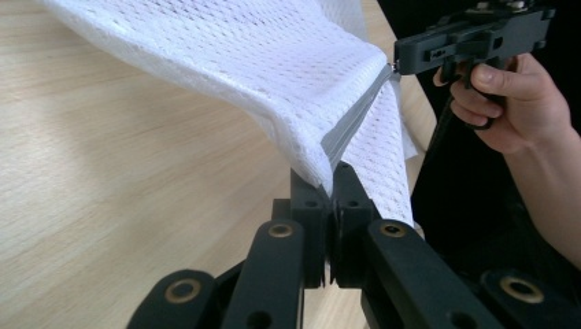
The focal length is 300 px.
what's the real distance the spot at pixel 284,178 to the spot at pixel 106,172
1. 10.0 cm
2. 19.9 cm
1
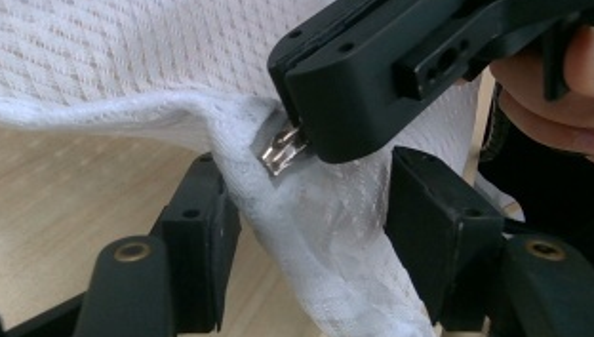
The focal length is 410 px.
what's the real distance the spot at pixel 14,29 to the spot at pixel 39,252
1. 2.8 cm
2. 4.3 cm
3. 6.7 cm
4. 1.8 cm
3
